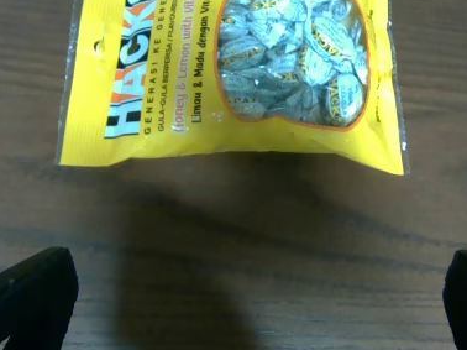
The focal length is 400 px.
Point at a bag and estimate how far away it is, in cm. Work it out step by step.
Pixel: (222, 64)
Endpoints: (68, 60), (394, 68)
Size in pixels = sqrt((394 - 68)^2 + (68 - 60)^2) = 326 px
Real size: about 16.6 cm
Distance from the camera = focal length * real size / size in pixels = 400 * 16.6 / 326 = 20.4 cm
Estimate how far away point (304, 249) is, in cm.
19.4
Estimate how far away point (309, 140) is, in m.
0.187
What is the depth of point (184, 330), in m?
0.177
